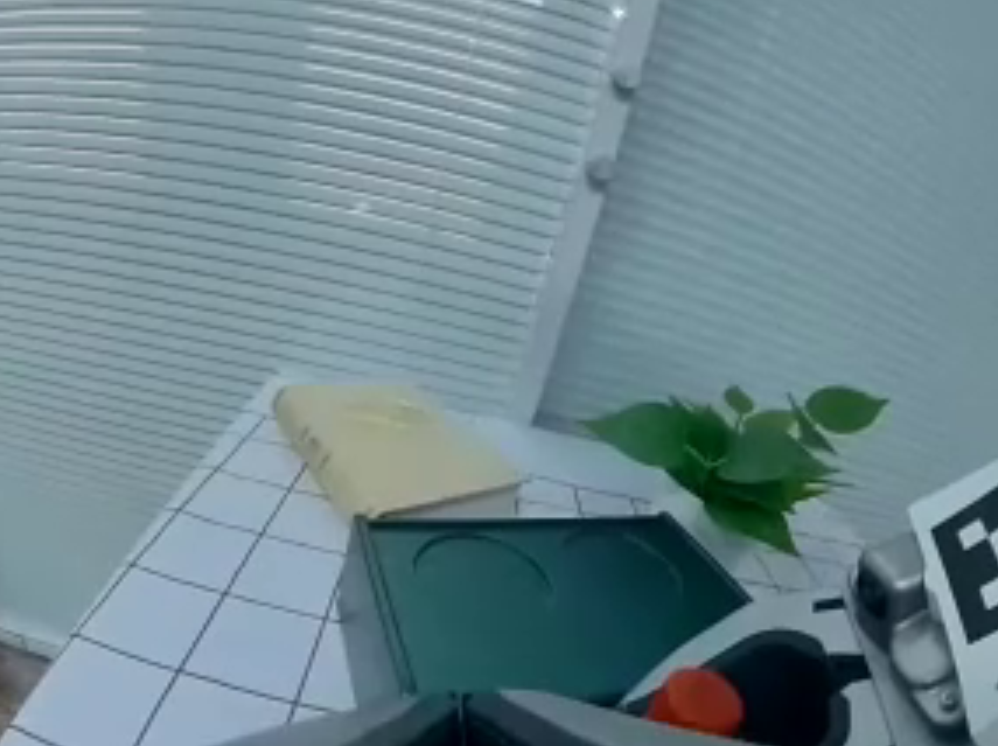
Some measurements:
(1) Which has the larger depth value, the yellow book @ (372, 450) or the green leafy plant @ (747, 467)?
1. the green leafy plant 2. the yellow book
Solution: 2.
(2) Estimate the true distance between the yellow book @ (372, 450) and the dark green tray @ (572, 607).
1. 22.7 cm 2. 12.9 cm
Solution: 1.
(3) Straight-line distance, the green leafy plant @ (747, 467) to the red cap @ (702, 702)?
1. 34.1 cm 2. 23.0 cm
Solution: 2.
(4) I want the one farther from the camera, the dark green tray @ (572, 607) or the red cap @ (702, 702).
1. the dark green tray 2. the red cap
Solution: 1.
